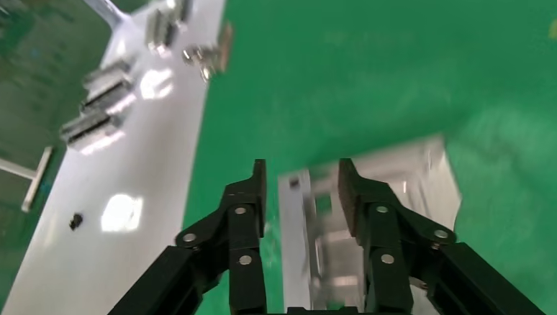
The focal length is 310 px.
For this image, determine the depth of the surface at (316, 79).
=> Depth: 30.2 cm.
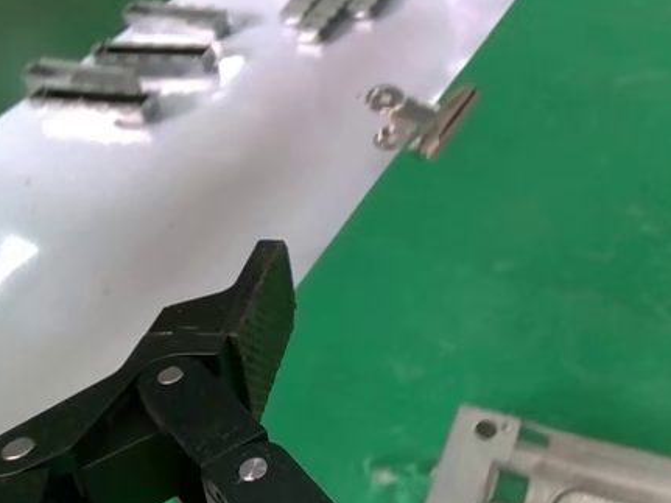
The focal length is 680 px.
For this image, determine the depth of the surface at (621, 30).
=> Depth: 39.0 cm.
